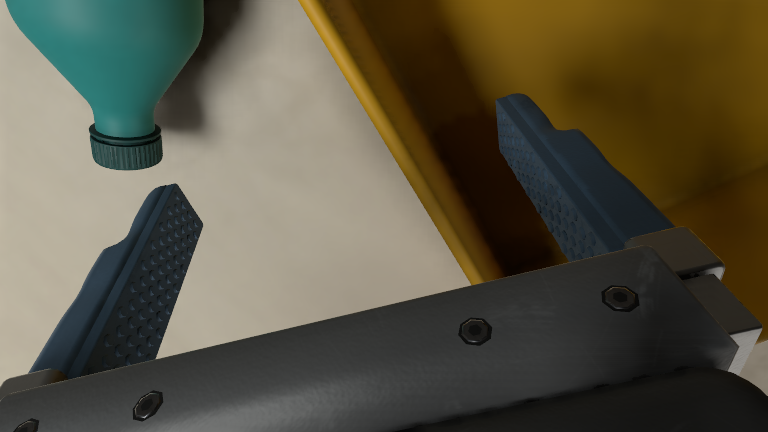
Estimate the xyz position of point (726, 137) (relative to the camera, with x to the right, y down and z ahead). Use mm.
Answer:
(217, -50, 277)

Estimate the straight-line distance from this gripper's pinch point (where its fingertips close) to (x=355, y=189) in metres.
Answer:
0.147

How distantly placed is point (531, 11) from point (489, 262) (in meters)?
0.143

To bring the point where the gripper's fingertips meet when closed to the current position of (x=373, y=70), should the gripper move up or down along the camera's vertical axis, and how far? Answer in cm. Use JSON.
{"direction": "up", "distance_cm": 4.2}

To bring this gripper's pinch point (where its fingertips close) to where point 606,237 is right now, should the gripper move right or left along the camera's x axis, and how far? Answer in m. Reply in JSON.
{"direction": "right", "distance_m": 0.060}

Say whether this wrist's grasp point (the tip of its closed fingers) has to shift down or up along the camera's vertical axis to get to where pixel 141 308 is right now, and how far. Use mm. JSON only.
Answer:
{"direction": "down", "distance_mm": 42}

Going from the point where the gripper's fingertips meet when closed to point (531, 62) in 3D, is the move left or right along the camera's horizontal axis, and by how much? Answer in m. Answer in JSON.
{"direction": "right", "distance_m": 0.101}

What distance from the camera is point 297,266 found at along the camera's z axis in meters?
0.331

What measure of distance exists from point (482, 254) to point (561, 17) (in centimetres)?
13.9

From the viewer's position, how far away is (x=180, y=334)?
36.4cm

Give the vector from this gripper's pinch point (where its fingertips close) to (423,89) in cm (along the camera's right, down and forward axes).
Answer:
(3.9, -5.8, 10.8)

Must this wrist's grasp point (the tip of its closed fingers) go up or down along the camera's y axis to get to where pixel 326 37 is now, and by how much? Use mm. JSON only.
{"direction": "up", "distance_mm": 40}

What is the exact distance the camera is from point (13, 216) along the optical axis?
1.011 feet

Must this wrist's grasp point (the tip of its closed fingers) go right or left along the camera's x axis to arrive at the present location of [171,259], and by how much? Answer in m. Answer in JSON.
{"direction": "left", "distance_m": 0.051}

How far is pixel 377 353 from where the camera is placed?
0.209 ft

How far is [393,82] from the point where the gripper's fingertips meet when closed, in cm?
10.1

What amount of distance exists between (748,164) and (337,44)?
29.2 cm

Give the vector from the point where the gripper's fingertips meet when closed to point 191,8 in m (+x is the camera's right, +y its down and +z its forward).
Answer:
(-0.074, -0.079, 0.050)

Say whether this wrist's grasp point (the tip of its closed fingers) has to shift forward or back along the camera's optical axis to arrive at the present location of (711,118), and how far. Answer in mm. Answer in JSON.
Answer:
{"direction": "forward", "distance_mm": 118}

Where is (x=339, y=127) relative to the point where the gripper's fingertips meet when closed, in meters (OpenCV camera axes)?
(-0.013, -0.039, 0.125)
